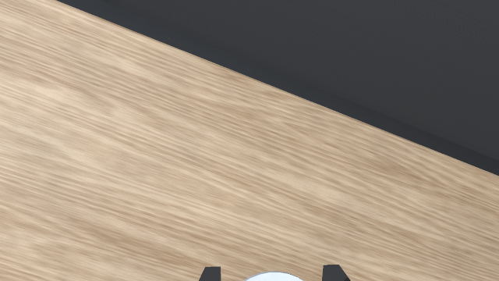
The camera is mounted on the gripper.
Relative to where the hand is now, is the point at (48,204) left or right?
Left
Does the end effector need a leftward or rightward shift to align with the point at (203,129)?
Left
What translation, sideways and vertical only, points the jaws at the point at (105,136)?
Left by 11.1 cm, then up by 0.2 cm
Robot, how far forward along the approach axis is the point at (203,129) from your fingertips?
15.5 cm
camera to the point at (105,136) distance pls
26.6 cm
Work out how far the point at (48,204) is from the camera's viewpoint.
25.3 cm
